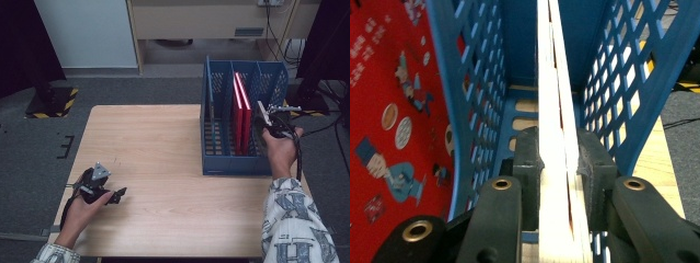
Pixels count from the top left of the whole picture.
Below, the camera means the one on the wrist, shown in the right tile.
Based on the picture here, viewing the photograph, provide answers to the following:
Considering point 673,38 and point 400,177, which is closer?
point 673,38

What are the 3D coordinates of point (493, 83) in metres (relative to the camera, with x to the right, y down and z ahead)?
(-0.023, -0.036, 0.180)

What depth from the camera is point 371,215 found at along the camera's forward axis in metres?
0.098

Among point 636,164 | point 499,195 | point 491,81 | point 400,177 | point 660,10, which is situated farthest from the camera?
point 636,164

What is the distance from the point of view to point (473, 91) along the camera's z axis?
0.126m

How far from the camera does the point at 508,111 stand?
0.252 metres

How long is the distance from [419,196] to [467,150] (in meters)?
0.037

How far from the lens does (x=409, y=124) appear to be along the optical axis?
0.124 meters

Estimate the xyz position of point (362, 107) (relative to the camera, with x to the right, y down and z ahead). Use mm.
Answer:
(-64, -9, 95)

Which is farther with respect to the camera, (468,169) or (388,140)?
(468,169)

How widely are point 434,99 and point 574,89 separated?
0.518 ft

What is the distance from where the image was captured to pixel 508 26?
208mm

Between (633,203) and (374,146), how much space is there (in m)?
0.100

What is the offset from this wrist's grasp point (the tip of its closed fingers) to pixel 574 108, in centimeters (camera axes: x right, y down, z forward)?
(4.0, -3.0, 13.9)

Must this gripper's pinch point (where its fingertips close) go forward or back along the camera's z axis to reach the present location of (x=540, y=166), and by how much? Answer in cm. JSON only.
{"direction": "back", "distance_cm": 3.2}

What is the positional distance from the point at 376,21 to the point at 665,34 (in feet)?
0.390

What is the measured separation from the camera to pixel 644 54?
0.105m

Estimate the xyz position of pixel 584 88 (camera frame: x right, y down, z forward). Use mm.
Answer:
(60, -43, 236)

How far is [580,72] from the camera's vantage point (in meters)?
0.240

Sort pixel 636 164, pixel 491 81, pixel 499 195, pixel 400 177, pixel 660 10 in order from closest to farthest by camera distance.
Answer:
pixel 499 195 < pixel 660 10 < pixel 400 177 < pixel 491 81 < pixel 636 164

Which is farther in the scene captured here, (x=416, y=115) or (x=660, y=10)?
(x=416, y=115)

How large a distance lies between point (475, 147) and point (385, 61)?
6.4 cm

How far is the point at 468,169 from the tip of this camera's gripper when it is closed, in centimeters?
5.0

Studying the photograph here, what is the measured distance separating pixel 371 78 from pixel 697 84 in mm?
1316

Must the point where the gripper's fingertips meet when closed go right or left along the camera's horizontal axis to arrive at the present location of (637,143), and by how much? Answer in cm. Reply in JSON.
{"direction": "right", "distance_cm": 3.6}

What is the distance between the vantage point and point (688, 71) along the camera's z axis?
3.532ft

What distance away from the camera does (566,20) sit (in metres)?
0.195
